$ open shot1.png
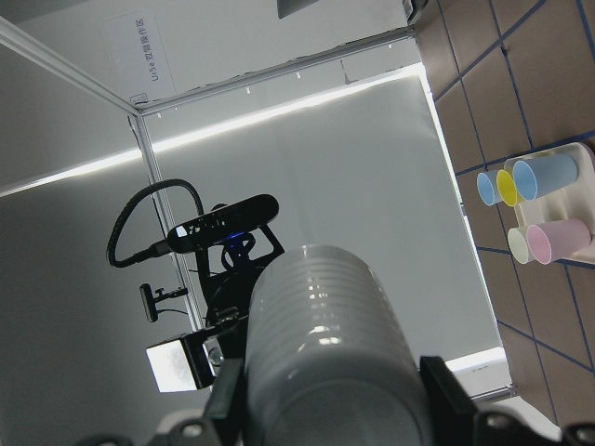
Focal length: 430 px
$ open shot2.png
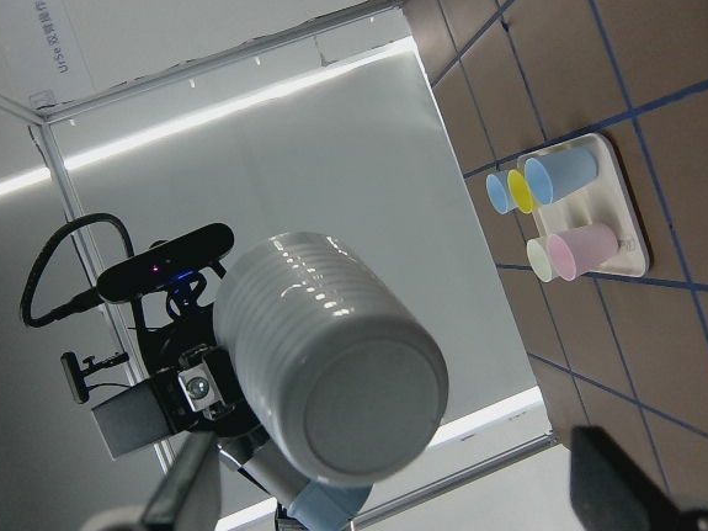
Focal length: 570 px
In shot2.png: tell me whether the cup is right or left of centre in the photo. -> right
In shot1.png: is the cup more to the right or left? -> right
